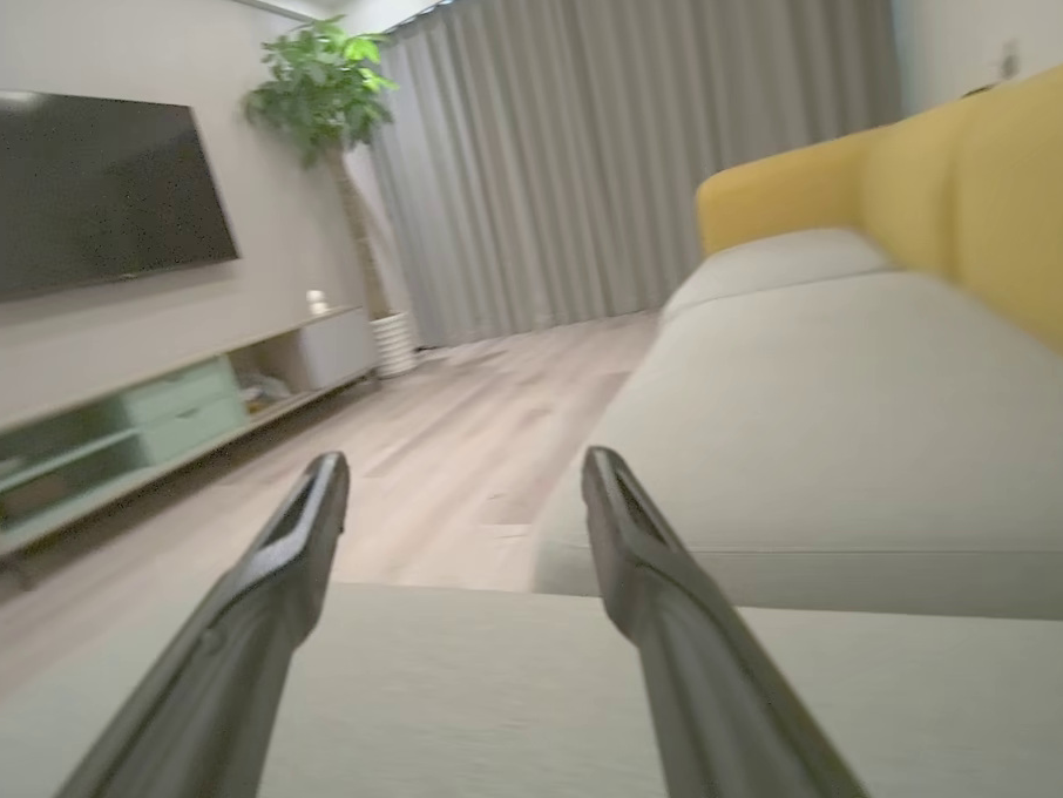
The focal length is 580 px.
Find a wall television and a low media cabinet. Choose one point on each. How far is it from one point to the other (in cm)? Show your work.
Wall television: at (59, 189), depth ≈ 209.4 cm
Low media cabinet: at (150, 433), depth ≈ 206.4 cm
Gap across the image ≈ 97.1 cm
Depth gap = 209.4 − 206.4 = 3.0 cm
Total distance = √(gap across the image² + depth gap²) = √(97.1² + 3.0²) = 97.1 cm
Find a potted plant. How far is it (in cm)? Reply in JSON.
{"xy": [322, 82], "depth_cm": 291.5}
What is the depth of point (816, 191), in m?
2.27
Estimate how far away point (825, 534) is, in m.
0.46
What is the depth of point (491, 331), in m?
3.96
